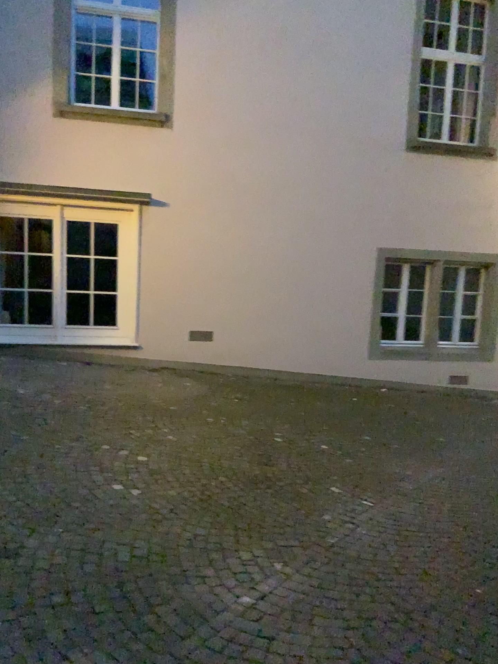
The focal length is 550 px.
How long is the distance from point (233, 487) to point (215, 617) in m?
1.42

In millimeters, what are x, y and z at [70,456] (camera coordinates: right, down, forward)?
(-1258, 932, 3896)

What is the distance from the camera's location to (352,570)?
114 inches

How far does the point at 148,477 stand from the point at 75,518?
29.1 inches

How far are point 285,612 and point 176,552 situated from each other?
679mm

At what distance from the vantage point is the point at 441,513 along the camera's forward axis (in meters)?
3.72

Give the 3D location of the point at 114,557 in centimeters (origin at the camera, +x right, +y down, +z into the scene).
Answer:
(-67, 116, 275)

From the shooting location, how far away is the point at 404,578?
2824 millimetres

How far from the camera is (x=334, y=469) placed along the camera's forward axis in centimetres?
447

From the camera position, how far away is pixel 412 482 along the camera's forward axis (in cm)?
432

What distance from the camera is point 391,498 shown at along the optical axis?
13.0ft

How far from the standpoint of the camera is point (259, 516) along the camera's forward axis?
3.45 metres

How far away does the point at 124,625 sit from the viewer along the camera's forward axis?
229cm

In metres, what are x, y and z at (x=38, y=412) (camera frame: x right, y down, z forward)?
(-1.78, 0.75, 4.68)

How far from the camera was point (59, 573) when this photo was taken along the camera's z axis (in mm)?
2568
